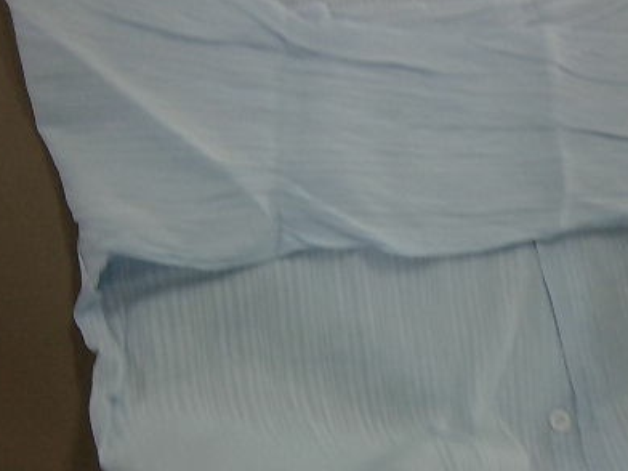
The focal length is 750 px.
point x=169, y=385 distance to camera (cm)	39.8
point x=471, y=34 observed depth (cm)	45.5
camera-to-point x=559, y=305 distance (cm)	43.1
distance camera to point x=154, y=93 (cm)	42.9
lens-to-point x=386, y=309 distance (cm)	42.2
